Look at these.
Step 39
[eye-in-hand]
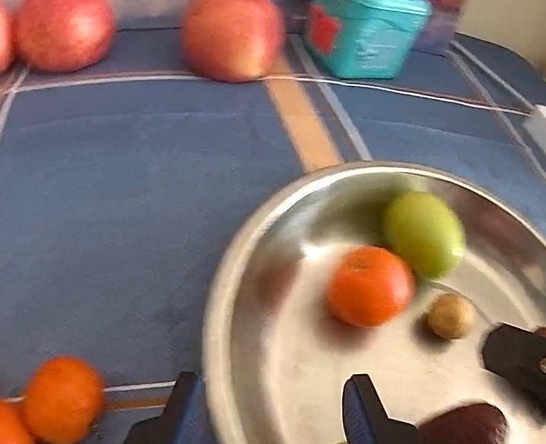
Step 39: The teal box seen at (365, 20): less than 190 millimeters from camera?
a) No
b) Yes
a) No
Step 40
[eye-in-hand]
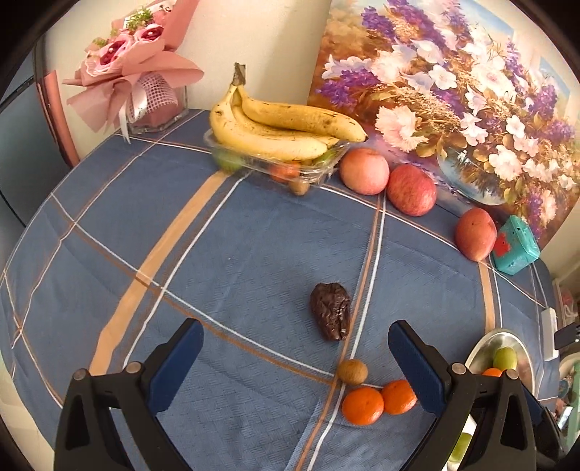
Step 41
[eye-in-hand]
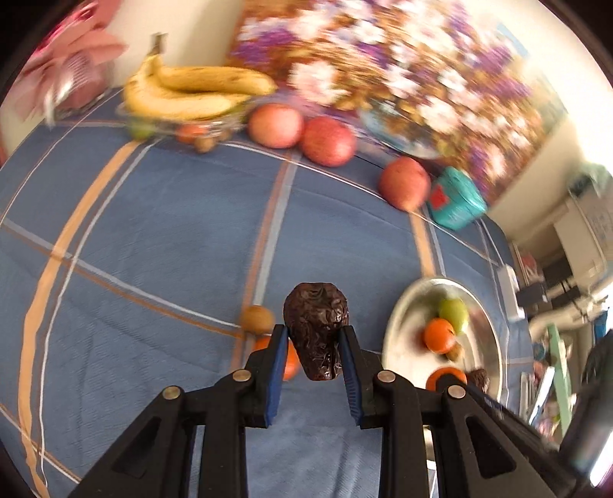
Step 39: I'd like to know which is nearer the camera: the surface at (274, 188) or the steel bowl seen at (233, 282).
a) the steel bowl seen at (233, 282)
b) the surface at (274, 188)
a) the steel bowl seen at (233, 282)
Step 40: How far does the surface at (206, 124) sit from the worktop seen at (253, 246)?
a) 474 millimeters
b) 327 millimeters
b) 327 millimeters
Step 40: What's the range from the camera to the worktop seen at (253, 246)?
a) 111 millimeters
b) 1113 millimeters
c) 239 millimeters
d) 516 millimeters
c) 239 millimeters
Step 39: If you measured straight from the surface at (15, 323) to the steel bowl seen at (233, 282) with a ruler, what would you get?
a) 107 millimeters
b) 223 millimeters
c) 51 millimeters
a) 107 millimeters
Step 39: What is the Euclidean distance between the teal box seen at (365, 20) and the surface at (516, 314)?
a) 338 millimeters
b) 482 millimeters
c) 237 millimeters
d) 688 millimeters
c) 237 millimeters
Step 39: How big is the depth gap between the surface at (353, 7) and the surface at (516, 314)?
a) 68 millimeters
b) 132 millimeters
a) 68 millimeters
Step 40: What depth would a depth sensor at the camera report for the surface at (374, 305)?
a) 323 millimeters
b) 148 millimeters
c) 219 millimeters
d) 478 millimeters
c) 219 millimeters
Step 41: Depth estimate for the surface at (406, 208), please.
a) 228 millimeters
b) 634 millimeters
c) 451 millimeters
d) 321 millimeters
d) 321 millimeters
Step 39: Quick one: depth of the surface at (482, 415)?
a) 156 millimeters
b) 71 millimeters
a) 156 millimeters
